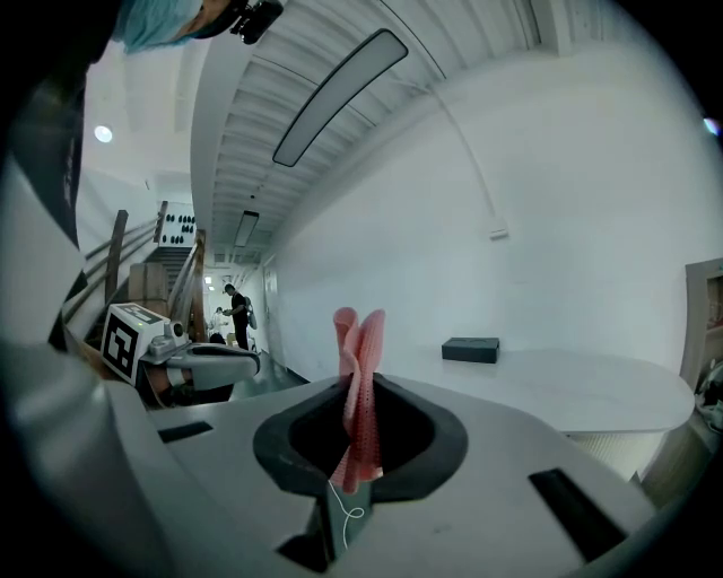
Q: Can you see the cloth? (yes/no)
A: yes
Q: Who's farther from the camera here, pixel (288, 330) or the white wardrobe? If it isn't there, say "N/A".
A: N/A
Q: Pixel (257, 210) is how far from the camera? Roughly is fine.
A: approx. 2.2 meters
